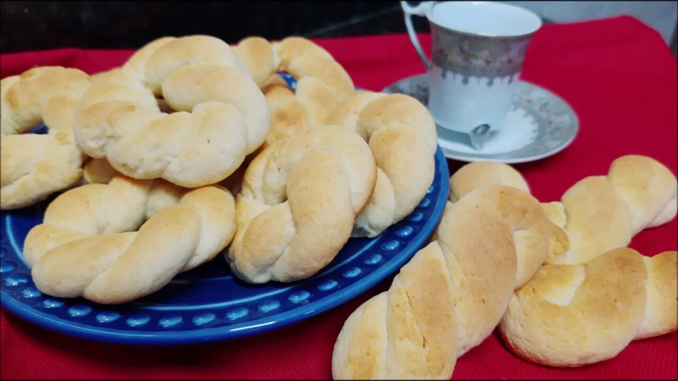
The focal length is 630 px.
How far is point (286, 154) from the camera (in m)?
0.276
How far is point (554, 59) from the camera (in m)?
0.509
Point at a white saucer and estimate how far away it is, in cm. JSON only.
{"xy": [524, 120], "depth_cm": 40.5}
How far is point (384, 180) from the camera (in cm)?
27.9
